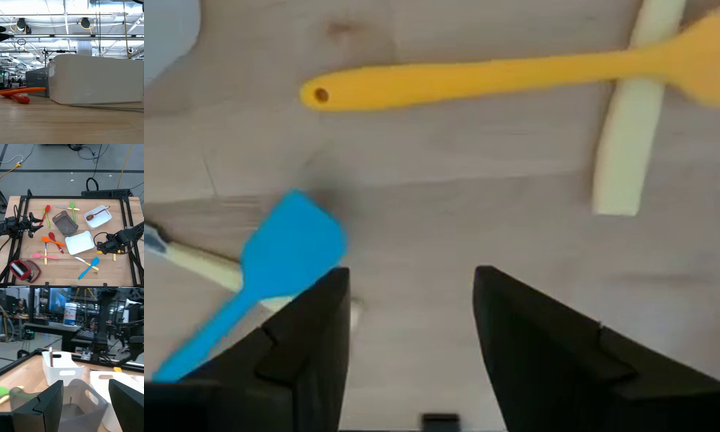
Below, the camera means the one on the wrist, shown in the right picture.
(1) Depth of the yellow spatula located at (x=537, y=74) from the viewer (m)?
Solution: The camera is 0.188 m from the yellow spatula located at (x=537, y=74).
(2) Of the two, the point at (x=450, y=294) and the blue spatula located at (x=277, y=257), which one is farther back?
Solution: My answer is the point at (x=450, y=294).
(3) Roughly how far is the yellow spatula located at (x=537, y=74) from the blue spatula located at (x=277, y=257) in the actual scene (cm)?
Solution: About 13.8 cm.
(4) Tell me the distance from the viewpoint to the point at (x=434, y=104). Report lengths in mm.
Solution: 203 mm from the camera.
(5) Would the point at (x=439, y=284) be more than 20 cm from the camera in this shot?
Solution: yes
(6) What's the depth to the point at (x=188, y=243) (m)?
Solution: About 0.240 m.
